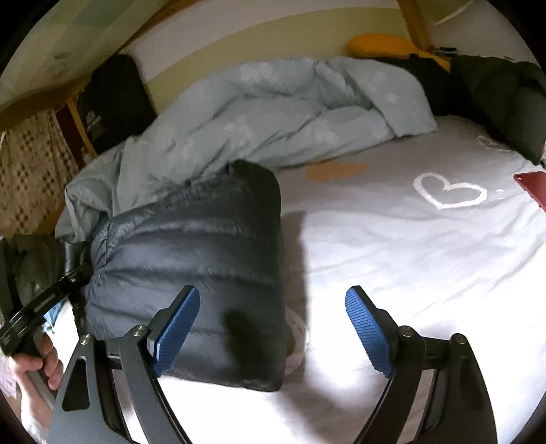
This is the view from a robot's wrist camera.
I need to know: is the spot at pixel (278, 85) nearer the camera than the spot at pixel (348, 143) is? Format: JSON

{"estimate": false}

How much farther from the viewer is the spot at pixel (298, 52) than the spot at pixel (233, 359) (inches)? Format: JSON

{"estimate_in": 22.5}

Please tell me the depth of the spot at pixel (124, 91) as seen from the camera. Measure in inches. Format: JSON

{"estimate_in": 27.1}

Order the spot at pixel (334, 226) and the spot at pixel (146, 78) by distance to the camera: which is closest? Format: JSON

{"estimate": "spot at pixel (334, 226)"}

